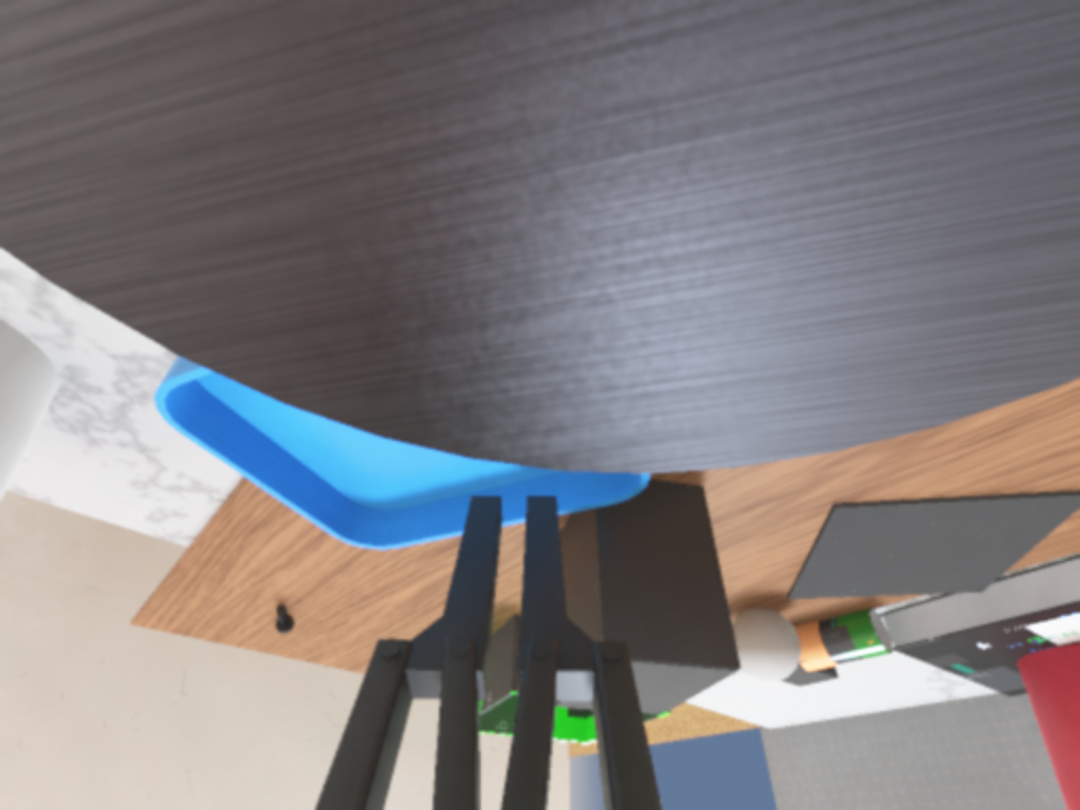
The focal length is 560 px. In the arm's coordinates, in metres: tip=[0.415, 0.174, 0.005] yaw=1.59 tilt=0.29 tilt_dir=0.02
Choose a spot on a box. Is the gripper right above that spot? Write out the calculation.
Box: at (652, 591)
Going straight down, the gripper lands at: (519, 402)
Gap right in the image ≈ 0.048 m
Gap up in the image ≈ -0.050 m
Image right, in the arm's axes = (cos(yaw), sin(yaw)) = (cos(1.59), sin(1.59)) = (-0.019, 1.000)
Image up, in the arm's axes = (-sin(yaw), cos(yaw)) = (-1.000, -0.019)
Move = gap right * image right + gap up * image up = 0.048 * (-0.019, 1.000) + (-0.050) * (-1.000, -0.019) = (0.049, 0.049) m
New position = tip + move = (0.415, 0.174) + (0.049, 0.049) = (0.464, 0.223) m
Distance to move = sqrt(0.049^2 + 0.049^2) = 0.069 m
Lined up (within 0.02 m)? 0.069 >= 0.02, so no
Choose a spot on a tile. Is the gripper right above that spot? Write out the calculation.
Tile: at (927, 543)
Going straight down, the gripper lands at: (519, 402)
Gap right in the image ≈ 0.193 m
Gap up in the image ≈ -0.102 m
Image right, in the arm's axes = (cos(yaw), sin(yaw)) = (cos(1.59), sin(1.59)) = (-0.019, 1.000)
Image up, in the arm's axes = (-sin(yaw), cos(yaw)) = (-1.000, -0.019)
Move = gap right * image right + gap up * image up = 0.193 * (-0.019, 1.000) + (-0.102) * (-1.000, -0.019) = (0.098, 0.195) m
New position = tip + move = (0.415, 0.174) + (0.098, 0.195) = (0.513, 0.369) m
Distance to move = sqrt(0.098^2 + 0.195^2) = 0.218 m
Lined up (within 0.02 m)? 0.218 >= 0.02, so no
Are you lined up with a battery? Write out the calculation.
Battery: at (842, 640)
Going straight down, the gripper lands at: (519, 402)
Gap right in the image ≈ 0.186 m
Gap up in the image ≈ -0.197 m
Image right, in the arm's axes = (cos(yaw), sin(yaw)) = (cos(1.59), sin(1.59)) = (-0.019, 1.000)
Image up, in the arm's axes = (-sin(yaw), cos(yaw)) = (-1.000, -0.019)
Move = gap right * image right + gap up * image up = 0.186 * (-0.019, 1.000) + (-0.197) * (-1.000, -0.019) = (0.193, 0.190) m
New position = tip + move = (0.415, 0.174) + (0.193, 0.190) = (0.608, 0.364) m
Distance to move = sqrt(0.193^2 + 0.190^2) = 0.271 m
Lined up (within 0.02 m)? 0.271 >= 0.02, so no
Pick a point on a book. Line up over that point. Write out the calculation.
Book: at (992, 625)
Going straight down, the gripper lands at: (519, 402)
Gap right in the image ≈ 0.253 m
Gap up in the image ≈ -0.164 m
Image right, in the arm's axes = (cos(yaw), sin(yaw)) = (cos(1.59), sin(1.59)) = (-0.019, 1.000)
Image up, in the arm's axes = (-sin(yaw), cos(yaw)) = (-1.000, -0.019)
Move = gap right * image right + gap up * image up = 0.253 * (-0.019, 1.000) + (-0.164) * (-1.000, -0.019) = (0.159, 0.256) m
New position = tip + move = (0.415, 0.174) + (0.159, 0.256) = (0.574, 0.430) m
Distance to move = sqrt(0.159^2 + 0.256^2) = 0.301 m
Lined up already (within 0.02 m)? 0.301 >= 0.02, so no
